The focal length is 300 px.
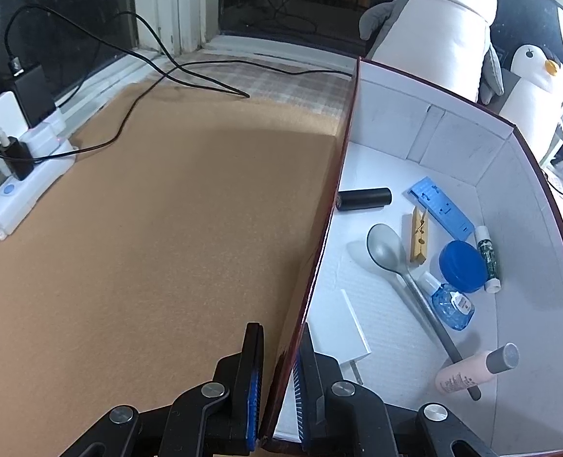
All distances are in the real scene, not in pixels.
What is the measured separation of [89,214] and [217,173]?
12.8 cm

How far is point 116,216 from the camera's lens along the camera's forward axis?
0.767 feet

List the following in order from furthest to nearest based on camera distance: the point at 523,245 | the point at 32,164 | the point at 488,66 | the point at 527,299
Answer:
1. the point at 488,66
2. the point at 32,164
3. the point at 523,245
4. the point at 527,299

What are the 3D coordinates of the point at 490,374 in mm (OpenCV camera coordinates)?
(123, 81, 126)

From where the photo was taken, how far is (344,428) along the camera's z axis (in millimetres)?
63

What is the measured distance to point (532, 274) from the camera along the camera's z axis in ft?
0.580

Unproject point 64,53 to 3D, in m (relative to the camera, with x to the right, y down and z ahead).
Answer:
(-0.307, -0.262, 0.289)

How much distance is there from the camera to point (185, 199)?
0.827ft

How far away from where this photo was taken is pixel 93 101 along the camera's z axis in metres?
0.339

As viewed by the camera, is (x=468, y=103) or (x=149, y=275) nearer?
(x=149, y=275)

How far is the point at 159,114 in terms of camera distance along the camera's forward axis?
333 millimetres

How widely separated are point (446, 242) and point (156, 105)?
0.377 m

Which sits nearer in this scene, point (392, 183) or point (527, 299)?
point (527, 299)

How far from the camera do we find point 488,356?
13.2 centimetres

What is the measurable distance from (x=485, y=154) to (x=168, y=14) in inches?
20.89

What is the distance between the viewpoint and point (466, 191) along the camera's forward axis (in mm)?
307

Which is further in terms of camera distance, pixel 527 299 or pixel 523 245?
pixel 523 245

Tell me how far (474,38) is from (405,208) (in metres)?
0.257

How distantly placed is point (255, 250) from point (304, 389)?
0.508 ft

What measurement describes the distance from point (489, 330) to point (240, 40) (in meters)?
0.579

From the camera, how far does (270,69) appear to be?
439mm

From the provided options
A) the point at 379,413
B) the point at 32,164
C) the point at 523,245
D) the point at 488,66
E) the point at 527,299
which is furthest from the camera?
the point at 488,66

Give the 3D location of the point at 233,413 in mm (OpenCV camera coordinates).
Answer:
(-13, 50, 68)
